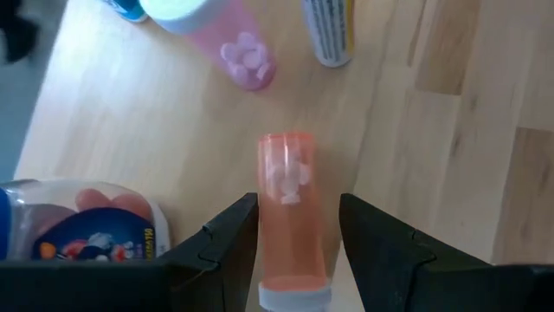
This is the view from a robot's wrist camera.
The distance from the camera to the yellow-labelled bottle at [329, 31] is 94 millimetres.
Along the camera's viewing axis, the orange bottle at [290, 216] is 103 millimetres out.
Out of the spot at [423, 178] and the squat jar at [82, 220], the one further from the camera is the spot at [423, 178].
Checking the pink bottle at [227, 39] against the spot at [499, 141], the farther from the camera turns out to be the spot at [499, 141].
The spot at [388, 269] sits 70 millimetres from the camera.
Of the spot at [474, 270] and the spot at [180, 235], the camera is farther from the spot at [180, 235].
The spot at [139, 143] has a depth from the camera of 147 millimetres.
The estimated depth of the spot at [50, 132] from the camera is 167 millimetres.
